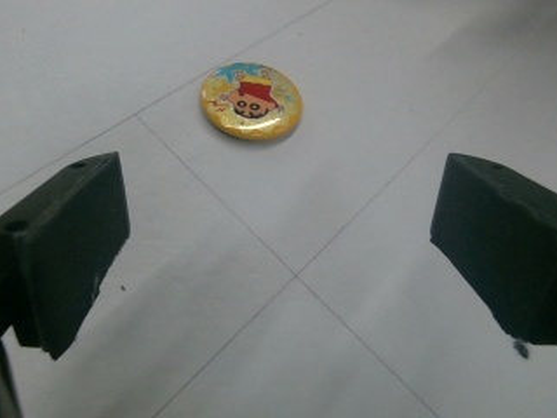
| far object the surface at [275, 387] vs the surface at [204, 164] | The surface at [204, 164] |
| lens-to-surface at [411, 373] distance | 0.128 meters |
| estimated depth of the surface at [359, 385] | 0.123 meters |
